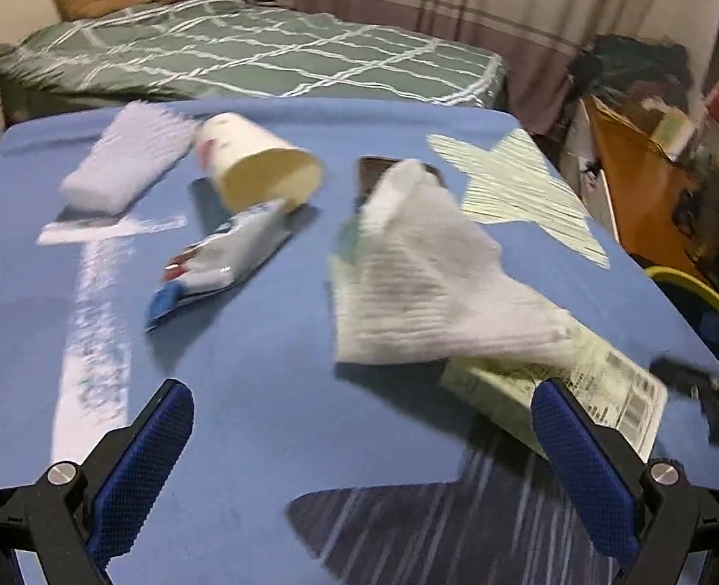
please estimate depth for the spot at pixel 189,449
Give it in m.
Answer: 0.169 m
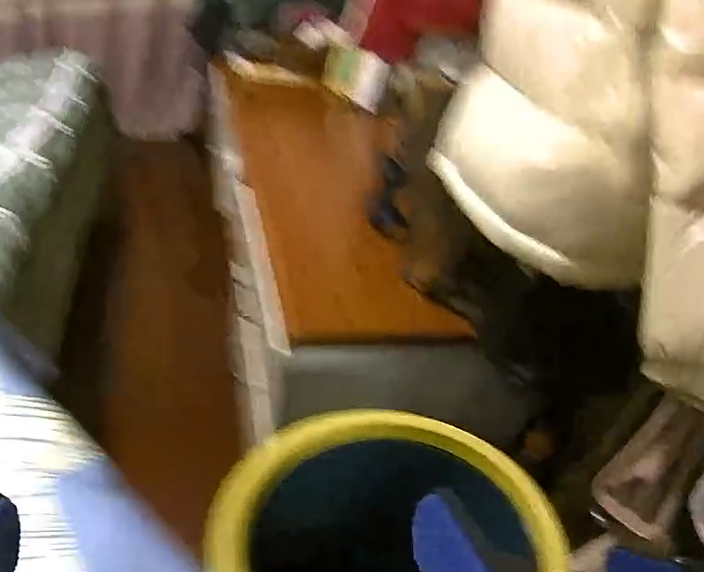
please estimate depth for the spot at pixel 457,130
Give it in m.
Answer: 0.570 m
